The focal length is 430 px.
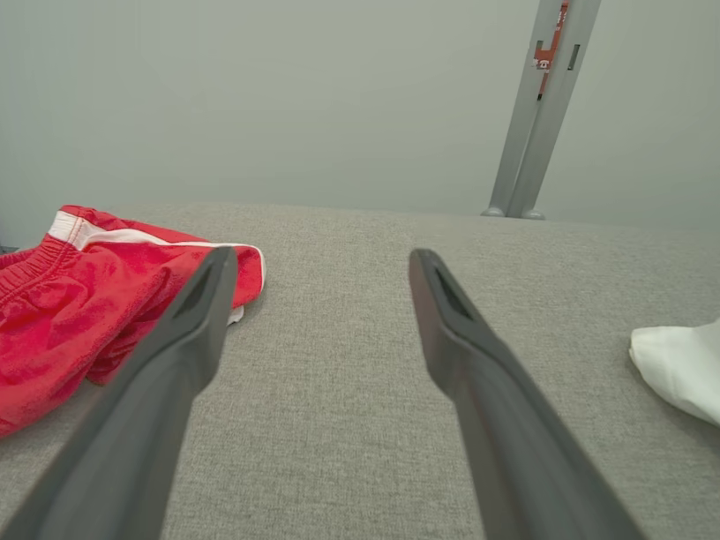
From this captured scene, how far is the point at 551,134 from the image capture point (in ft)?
2.25

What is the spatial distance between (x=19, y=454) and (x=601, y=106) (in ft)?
2.55

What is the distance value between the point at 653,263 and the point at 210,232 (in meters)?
0.38

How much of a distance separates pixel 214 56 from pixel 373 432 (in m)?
0.60

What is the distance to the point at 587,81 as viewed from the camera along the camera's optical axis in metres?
0.64

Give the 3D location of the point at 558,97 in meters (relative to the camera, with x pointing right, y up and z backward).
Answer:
(0.293, 0.255, -0.655)

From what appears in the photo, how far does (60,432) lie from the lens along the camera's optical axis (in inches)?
7.90

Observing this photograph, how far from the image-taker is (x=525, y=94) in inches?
25.67

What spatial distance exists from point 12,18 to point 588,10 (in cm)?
83.9

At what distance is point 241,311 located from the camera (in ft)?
0.90

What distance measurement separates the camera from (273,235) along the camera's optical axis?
0.37 m

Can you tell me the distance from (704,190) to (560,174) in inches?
9.22

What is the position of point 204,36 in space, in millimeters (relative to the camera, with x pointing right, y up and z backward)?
(-228, 346, -589)

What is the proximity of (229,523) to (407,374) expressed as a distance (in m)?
0.12

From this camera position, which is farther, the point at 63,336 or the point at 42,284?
the point at 42,284

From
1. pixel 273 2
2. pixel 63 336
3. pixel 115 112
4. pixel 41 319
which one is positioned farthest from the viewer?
pixel 115 112

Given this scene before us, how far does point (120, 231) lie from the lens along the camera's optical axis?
285 mm

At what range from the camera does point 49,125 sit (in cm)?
65.3

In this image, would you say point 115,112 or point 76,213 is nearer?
point 76,213

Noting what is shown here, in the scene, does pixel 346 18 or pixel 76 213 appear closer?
pixel 76 213

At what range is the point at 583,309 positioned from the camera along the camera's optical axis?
0.32m

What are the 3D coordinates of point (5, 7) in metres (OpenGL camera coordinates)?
(-0.535, 0.399, -0.548)

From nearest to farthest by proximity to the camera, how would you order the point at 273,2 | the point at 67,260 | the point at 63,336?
1. the point at 63,336
2. the point at 67,260
3. the point at 273,2
